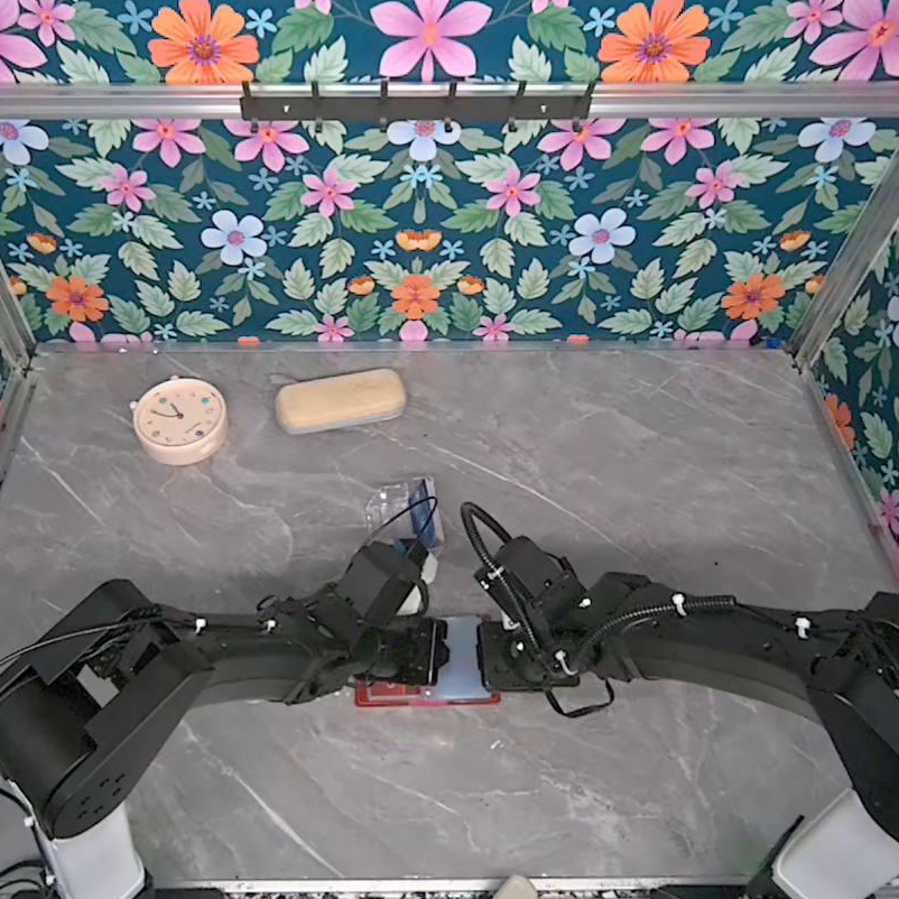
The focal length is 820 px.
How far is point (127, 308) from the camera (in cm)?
121.9
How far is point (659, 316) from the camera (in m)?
1.234
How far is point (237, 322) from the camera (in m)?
1.238
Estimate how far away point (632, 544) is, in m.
1.021
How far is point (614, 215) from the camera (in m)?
1.095
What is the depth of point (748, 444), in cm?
112.3
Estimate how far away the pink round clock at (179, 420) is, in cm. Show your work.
Edges: (179, 374), (179, 466)
Real size ≈ 13.3 cm
Size in the image = 466 - 374 = 92 px
Distance = focal length · real size / size in the image = 820 · 13.3 / 92 = 118.5 cm
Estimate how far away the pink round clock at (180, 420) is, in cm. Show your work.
Edges: (133, 420), (226, 420)
Real size ≈ 12.8 cm
Size in the image = 226 - 133 = 93 px
Distance = focal length · real size / size in the image = 820 · 12.8 / 93 = 112.9 cm
